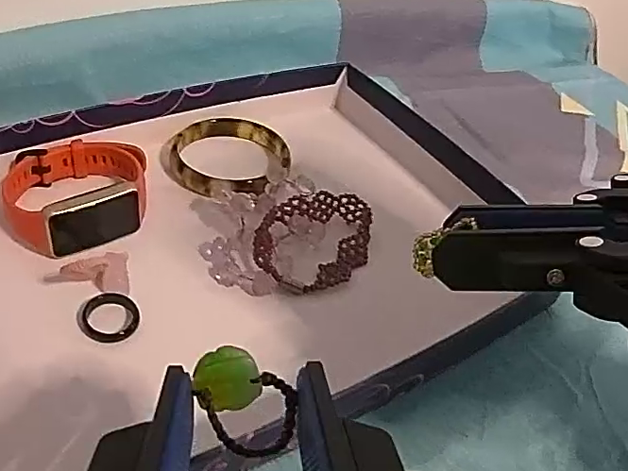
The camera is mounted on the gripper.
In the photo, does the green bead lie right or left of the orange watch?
right
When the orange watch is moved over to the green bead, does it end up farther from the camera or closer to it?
closer
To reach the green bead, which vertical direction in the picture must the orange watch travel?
down
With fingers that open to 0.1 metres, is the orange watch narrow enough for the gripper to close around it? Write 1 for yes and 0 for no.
1
